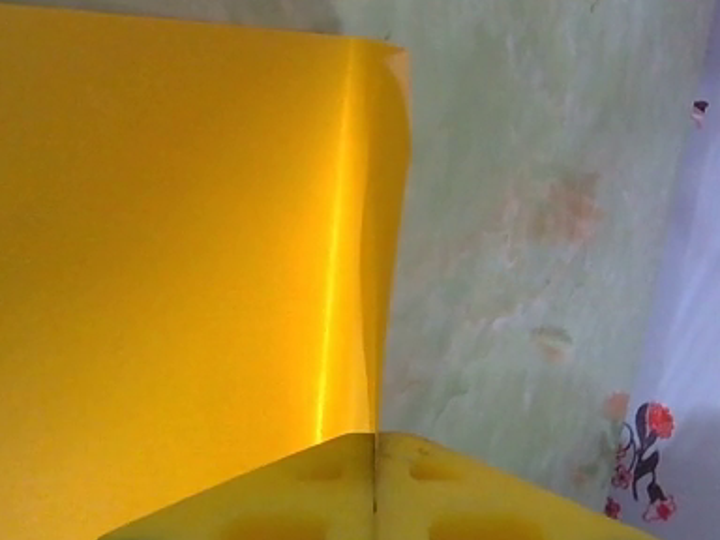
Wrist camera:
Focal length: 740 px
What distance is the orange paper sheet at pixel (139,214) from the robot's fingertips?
5.3 centimetres
